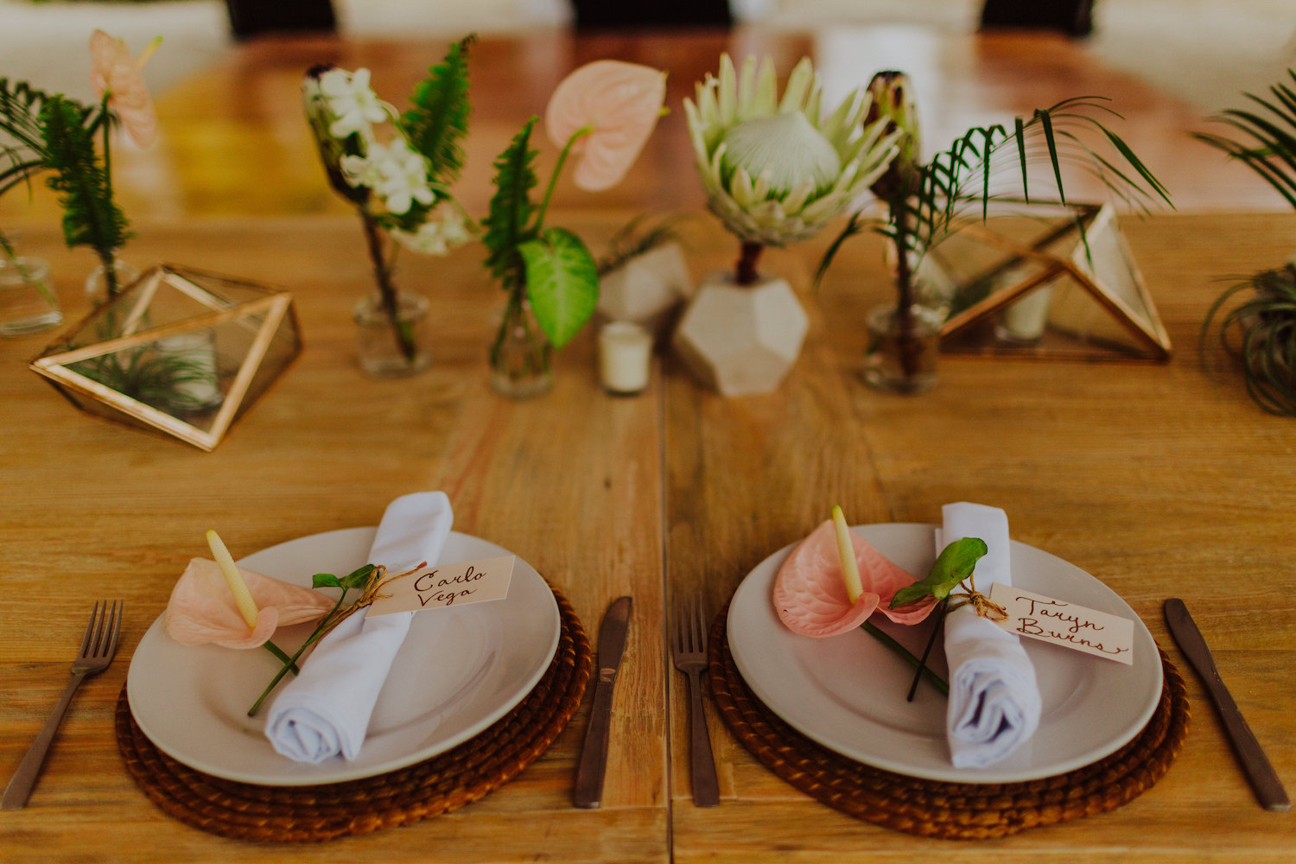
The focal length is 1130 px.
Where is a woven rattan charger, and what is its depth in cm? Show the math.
Location: (946, 797)
Edge pixels: (733, 731), (1160, 778)
Apparent size = sqrt((1160 - 733)**2 + (778 - 731)**2) = 430 px
Physical size ~ 26.4 cm
Distance = focal length * physical size / apparent size = 1130 * 26.4 / 430 = 69.4 cm
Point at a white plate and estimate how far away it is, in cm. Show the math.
Location: (409, 702)
Edge pixels: (134, 714), (557, 632)
Apparent size = sqrt((557 - 134)**2 + (714 - 632)**2) = 431 px
Physical size ~ 28.6 cm
Distance = focal length * physical size / apparent size = 1130 * 28.6 / 431 = 75.0 cm
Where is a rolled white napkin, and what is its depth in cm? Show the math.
Location: (984, 653)
Edge pixels: (976, 505), (992, 762)
Apparent size = sqrt((992 - 976)**2 + (762 - 505)**2) = 257 px
Physical size ~ 15.6 cm
Distance = focal length * physical size / apparent size = 1130 * 15.6 / 257 = 68.6 cm
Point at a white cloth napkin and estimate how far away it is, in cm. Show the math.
Location: (357, 645)
Edge pixels: (297, 759), (437, 492)
Apparent size = sqrt((437 - 297)**2 + (759 - 492)**2) = 301 px
Physical size ~ 19.1 cm
Distance = focal length * physical size / apparent size = 1130 * 19.1 / 301 = 71.7 cm
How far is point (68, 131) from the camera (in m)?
1.081
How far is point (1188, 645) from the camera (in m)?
0.808
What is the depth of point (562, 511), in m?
0.985
